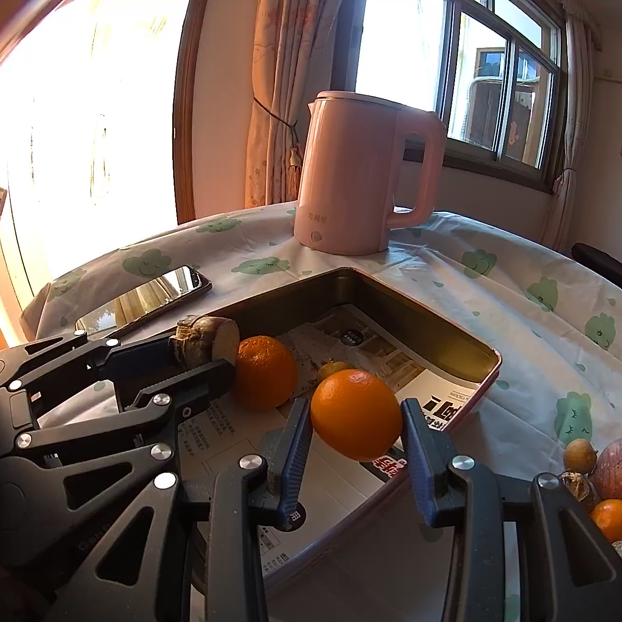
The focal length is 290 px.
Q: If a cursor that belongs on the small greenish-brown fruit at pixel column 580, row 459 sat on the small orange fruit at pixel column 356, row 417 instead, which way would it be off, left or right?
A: Left
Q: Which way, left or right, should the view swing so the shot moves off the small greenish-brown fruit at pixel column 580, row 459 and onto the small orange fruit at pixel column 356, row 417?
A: Left
